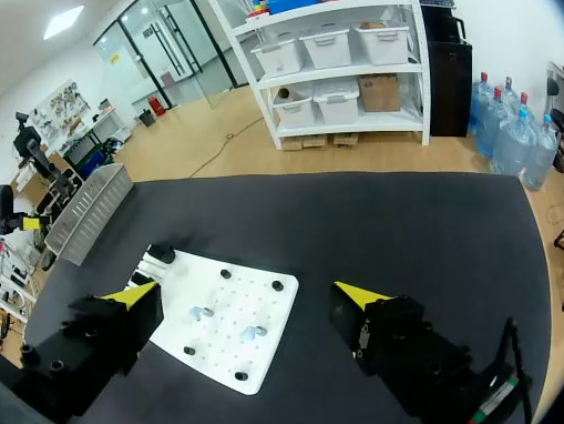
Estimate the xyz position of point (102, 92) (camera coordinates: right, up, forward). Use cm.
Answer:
(-328.8, 224.4, 299.4)

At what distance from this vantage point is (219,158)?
2007mm

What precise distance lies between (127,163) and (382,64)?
323.5cm

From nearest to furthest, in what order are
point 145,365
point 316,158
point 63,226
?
point 145,365, point 63,226, point 316,158

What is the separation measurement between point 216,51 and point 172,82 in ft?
3.60

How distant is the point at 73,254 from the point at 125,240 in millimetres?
183

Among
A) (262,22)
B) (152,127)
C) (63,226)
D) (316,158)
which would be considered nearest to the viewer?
(63,226)

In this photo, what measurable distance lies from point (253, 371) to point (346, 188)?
0.959ft

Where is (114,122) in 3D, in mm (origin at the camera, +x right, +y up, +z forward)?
(-3127, 1700, 3377)

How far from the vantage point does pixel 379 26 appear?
0.90 m

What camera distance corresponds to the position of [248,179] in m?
0.45

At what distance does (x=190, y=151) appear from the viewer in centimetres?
229.1

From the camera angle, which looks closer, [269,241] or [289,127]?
[269,241]

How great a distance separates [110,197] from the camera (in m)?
0.53

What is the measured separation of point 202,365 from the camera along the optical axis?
236 mm

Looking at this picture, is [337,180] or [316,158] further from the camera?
[316,158]

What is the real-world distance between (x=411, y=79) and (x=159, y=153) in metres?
2.81

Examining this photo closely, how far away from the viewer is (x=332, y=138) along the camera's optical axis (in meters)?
1.71

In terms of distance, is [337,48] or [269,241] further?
[337,48]

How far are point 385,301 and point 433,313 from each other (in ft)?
0.68

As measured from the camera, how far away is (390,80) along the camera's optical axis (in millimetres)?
1246

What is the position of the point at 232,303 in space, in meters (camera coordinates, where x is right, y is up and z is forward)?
(-0.063, -0.121, 0.287)

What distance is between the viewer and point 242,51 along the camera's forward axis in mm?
1225
